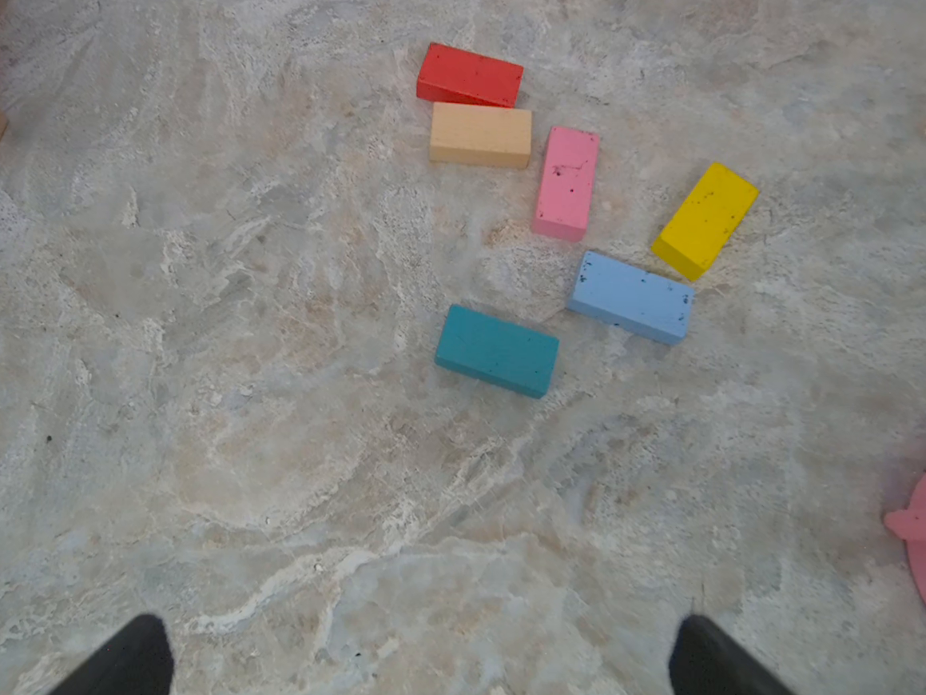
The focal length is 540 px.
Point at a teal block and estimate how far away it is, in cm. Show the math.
Position in the image: (494, 350)
Endpoints: (442, 333), (552, 370)
Span in the image = √((552 - 442)² + (370 - 333)²) = 116 px
Physical span ≈ 6.0 cm
Distance = focal length × physical span / span in the image = 540 × 6.0 / 116 = 27.9 cm
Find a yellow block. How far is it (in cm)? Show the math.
Position in the image: (723, 197)
Endpoints: (673, 267), (738, 175)
Span in the image = √((738 - 673)² + (267 - 175)²) = 113 px
Physical span ≈ 6.5 cm
Distance = focal length × physical span / span in the image = 540 × 6.5 / 113 = 31.1 cm
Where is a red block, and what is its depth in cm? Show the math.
Position in the image: (462, 77)
Endpoints: (421, 69), (517, 93)
Span in the image = √((517 - 421)² + (93 - 69)²) = 99 px
Physical span ≈ 6.1 cm
Distance = focal length × physical span / span in the image = 540 × 6.1 / 99 = 33.3 cm
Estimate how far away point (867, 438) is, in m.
0.282
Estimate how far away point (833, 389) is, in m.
0.290
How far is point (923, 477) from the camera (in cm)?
27.3
